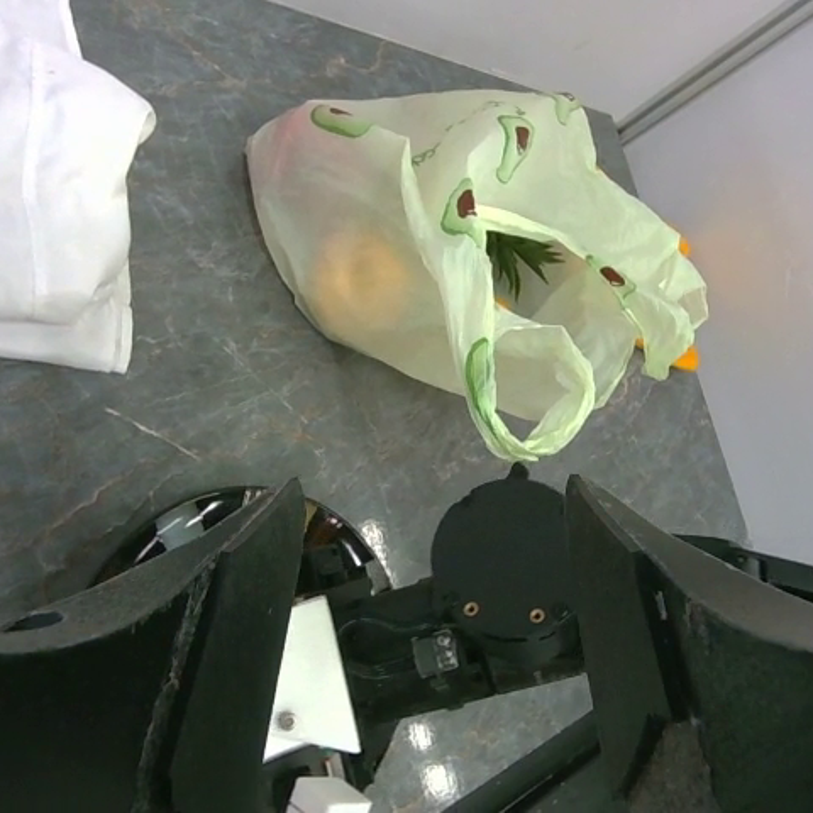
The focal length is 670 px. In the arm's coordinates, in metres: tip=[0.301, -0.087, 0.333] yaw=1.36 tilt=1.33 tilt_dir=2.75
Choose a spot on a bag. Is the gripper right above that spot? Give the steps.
Bag: at (380, 195)
Going straight down, the gripper lands at: (112, 610)
Error right in the picture ≈ 0.102 m
Error up in the picture ≈ 0.273 m
Picture right, in the arm's axes = (cos(yaw), sin(yaw)) = (cos(1.36), sin(1.36)) = (0.209, 0.978)
Picture up, in the arm's axes = (-sin(yaw), cos(yaw)) = (-0.978, 0.209)
Move = error right × picture right + error up × picture up = 0.102 × (0.209, 0.978) + 0.273 × (-0.978, 0.209) = (-0.246, 0.157) m
Target = tip + move = (0.301, -0.087) + (-0.246, 0.157) = (0.055, 0.070) m
Length of the move = √((-0.246)² + 0.157²) = 0.292 m
Lined up (within 0.02 m)? 0.292 ≥ 0.02, so no
